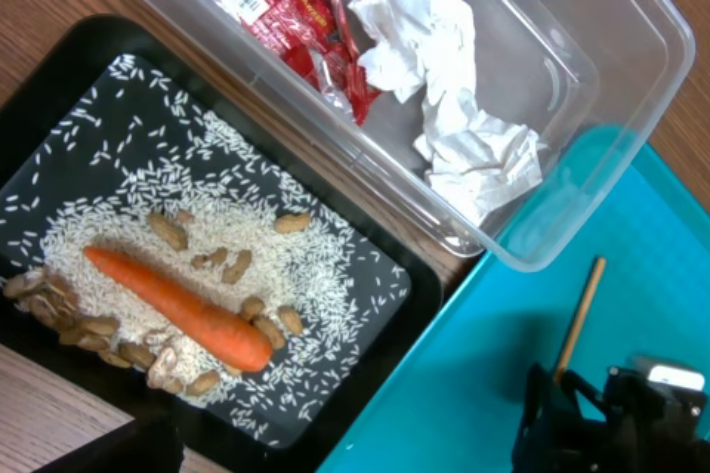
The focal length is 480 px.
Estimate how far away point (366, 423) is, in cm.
37.2
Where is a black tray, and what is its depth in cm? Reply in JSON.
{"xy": [104, 37], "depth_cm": 28.2}
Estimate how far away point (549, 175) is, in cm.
37.4
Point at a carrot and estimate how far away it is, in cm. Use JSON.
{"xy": [225, 334], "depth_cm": 30.7}
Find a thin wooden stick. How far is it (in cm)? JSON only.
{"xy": [590, 288], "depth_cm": 41.1}
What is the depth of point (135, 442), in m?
0.080
